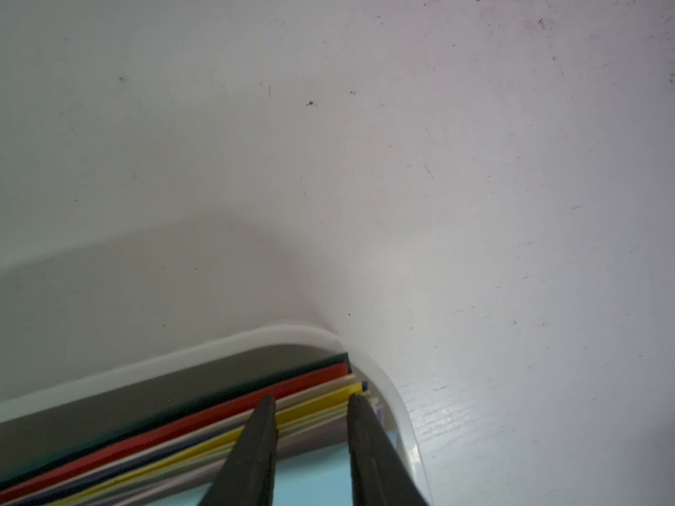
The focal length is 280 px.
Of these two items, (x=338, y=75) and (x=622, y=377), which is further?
(x=622, y=377)

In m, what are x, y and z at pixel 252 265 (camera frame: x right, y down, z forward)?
(-0.050, 0.006, 0.163)

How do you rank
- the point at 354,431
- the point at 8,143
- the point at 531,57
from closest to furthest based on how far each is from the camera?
the point at 354,431 < the point at 8,143 < the point at 531,57

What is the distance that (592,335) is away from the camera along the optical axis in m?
0.188

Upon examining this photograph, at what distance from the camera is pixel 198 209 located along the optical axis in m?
0.159

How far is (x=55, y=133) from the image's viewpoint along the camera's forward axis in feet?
0.493

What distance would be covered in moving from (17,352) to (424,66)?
0.930ft

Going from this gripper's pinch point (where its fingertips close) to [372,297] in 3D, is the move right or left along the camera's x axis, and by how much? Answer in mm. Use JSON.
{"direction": "right", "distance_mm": 27}

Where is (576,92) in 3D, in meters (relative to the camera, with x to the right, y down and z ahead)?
(0.150, -0.095, 0.189)

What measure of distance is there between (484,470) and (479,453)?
0.010 metres

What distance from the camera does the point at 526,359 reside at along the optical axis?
0.601 feet

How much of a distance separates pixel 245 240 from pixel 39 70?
0.149 meters

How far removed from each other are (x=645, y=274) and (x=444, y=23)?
19.5 cm

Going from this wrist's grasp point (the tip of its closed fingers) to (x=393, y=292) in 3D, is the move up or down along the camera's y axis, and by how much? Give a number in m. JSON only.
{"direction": "up", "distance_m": 0.027}

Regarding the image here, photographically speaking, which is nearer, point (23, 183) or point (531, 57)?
point (23, 183)

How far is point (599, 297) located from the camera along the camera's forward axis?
0.189 m

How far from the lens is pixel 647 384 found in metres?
0.193

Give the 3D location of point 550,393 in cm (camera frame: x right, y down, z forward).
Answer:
(13.0, 8.1, 18.5)

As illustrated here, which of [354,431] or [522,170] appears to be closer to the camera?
[354,431]

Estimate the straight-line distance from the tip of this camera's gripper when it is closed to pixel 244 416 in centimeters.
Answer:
3.9

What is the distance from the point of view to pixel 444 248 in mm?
177

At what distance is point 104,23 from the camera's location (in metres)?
0.154

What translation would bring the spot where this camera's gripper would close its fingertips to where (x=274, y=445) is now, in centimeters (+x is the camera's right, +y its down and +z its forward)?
(-1.3, 0.8, -0.6)

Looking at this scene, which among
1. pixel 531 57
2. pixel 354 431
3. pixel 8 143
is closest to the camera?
pixel 354 431

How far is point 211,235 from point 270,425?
0.364 feet

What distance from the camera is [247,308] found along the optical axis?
0.532ft

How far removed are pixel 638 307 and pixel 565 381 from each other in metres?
0.065
